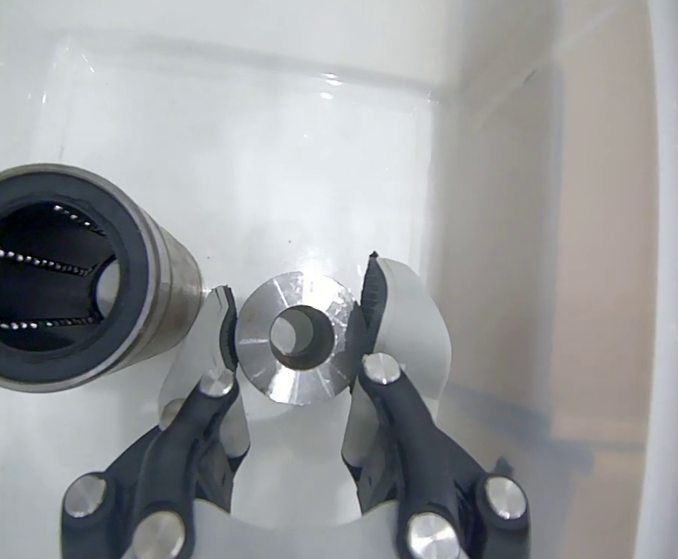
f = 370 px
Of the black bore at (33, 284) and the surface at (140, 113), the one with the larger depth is the surface at (140, 113).
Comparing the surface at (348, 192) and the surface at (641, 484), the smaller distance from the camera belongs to the surface at (641, 484).
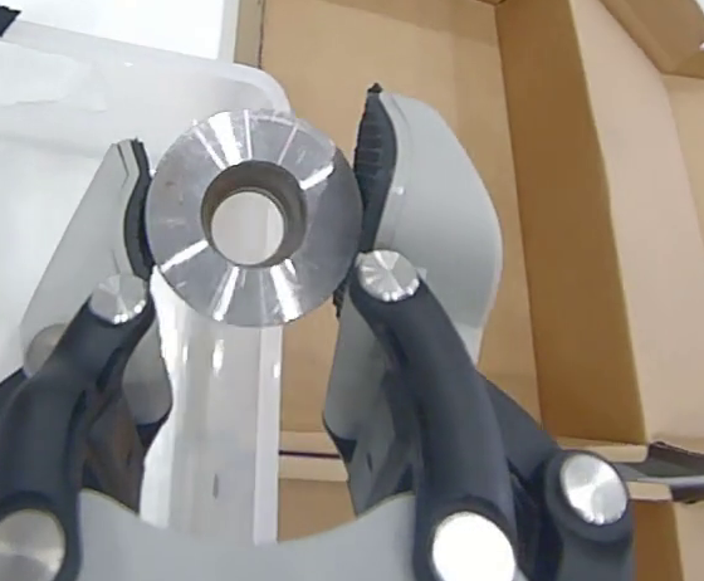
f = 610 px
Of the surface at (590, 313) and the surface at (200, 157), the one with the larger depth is the surface at (590, 313).
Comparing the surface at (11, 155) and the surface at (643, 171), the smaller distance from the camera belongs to the surface at (11, 155).
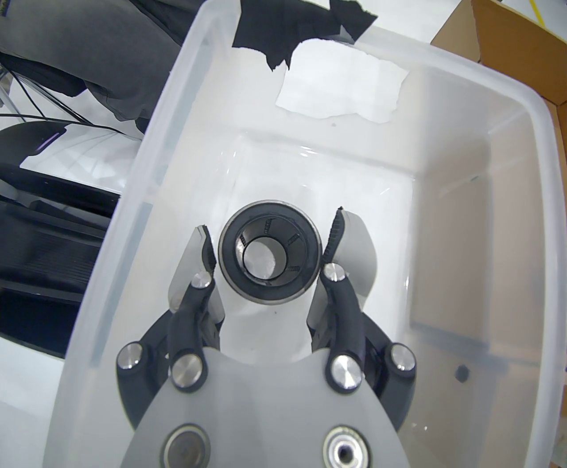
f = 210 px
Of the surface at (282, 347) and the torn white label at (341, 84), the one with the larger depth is the surface at (282, 347).
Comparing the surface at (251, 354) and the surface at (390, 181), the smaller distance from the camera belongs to the surface at (251, 354).
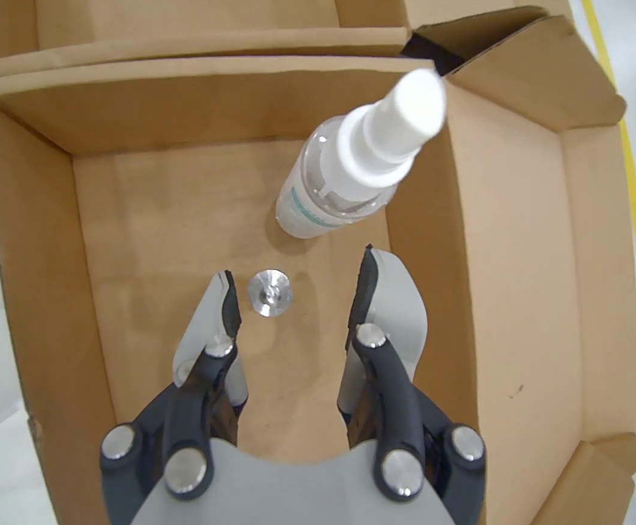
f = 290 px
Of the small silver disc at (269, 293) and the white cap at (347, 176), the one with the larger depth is the small silver disc.
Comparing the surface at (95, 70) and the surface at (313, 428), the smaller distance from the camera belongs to the surface at (95, 70).
